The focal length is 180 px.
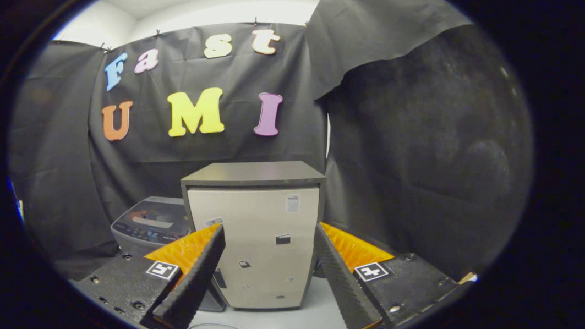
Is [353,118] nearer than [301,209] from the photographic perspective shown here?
No

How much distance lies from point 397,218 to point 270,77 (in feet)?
3.51

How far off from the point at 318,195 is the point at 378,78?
0.54 m

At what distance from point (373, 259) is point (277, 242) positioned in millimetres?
433

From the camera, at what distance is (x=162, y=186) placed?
928 mm

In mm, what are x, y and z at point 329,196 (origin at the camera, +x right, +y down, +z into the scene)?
(220, 215, 1004)

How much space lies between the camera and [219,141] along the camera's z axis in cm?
96.7

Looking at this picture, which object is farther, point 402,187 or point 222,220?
point 402,187

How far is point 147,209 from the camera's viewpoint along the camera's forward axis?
590mm

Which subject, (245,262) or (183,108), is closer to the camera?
(245,262)

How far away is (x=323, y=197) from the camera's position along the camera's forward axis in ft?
1.51

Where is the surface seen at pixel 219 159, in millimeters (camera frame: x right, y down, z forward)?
(-432, -33, 990)

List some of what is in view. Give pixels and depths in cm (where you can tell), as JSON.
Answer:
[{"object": "white floor", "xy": [313, 314]}, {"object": "grey top-loading washing machine", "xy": [151, 226]}, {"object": "beige cabinet", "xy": [261, 248], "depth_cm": 46.6}]

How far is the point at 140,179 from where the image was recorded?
872mm

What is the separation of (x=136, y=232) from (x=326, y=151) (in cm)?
105.0

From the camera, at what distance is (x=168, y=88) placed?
2.624 ft

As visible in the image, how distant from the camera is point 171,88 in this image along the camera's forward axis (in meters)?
0.81

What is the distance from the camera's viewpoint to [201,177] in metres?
0.44
